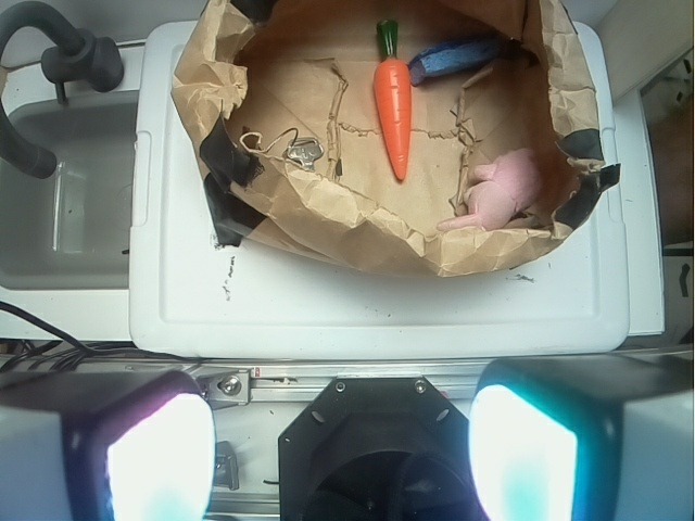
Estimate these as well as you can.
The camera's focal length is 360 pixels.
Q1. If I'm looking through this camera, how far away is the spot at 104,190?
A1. 29.9 cm from the camera.

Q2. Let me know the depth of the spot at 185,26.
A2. About 30.3 cm from the camera.

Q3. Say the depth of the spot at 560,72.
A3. It's 19.4 cm away.

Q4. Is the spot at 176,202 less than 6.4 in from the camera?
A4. No.

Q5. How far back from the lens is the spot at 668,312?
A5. Estimated at 27.8 cm.

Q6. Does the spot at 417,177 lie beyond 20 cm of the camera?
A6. Yes.

